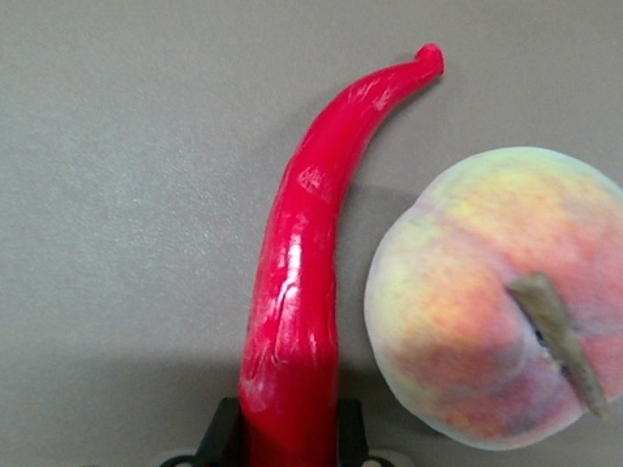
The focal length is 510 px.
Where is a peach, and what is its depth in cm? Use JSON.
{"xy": [512, 218], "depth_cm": 15.9}
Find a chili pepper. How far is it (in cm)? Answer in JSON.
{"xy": [292, 352], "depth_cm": 14.0}
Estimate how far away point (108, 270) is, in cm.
16.1
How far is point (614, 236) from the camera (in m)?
0.163
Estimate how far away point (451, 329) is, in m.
0.151
